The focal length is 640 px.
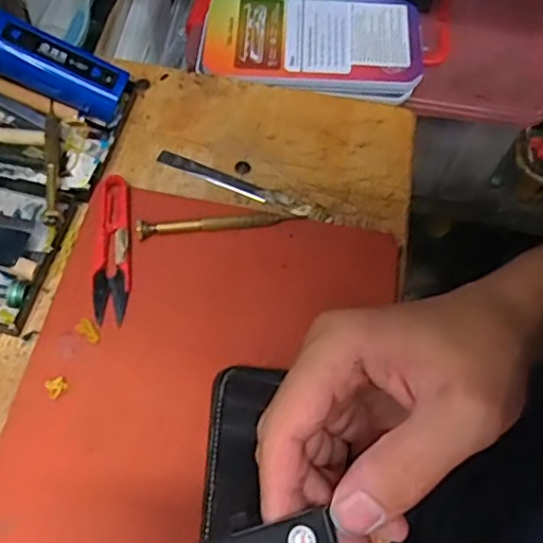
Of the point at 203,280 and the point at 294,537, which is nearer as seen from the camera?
the point at 294,537

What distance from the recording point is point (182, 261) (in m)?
0.399

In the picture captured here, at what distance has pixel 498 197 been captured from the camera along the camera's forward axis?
681 millimetres

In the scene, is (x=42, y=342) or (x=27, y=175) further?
(x=27, y=175)

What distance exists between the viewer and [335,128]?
470mm

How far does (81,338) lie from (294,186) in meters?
0.176

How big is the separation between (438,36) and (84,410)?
0.423 m

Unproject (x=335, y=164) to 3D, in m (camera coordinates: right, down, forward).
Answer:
(0.045, -0.076, 0.456)

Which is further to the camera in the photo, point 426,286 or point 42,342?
point 426,286

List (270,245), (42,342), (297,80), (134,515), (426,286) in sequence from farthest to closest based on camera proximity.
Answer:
(426,286), (297,80), (270,245), (42,342), (134,515)

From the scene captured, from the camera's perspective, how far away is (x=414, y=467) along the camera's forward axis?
0.232m

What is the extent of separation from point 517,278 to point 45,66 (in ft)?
1.047

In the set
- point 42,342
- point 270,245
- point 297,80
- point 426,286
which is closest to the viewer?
point 42,342

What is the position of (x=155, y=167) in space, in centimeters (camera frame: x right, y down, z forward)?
(-8.1, -7.3, 43.8)

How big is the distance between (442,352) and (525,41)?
1.368ft

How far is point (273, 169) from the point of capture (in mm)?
447

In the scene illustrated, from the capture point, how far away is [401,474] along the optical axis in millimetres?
232

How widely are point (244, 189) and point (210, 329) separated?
0.107 m

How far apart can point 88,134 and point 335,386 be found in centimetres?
28.3

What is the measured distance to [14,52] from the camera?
405mm

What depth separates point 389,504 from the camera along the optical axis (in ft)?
0.776

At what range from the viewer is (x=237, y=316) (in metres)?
0.390

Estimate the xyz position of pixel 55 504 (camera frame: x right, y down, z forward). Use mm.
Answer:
(-111, 119, 328)
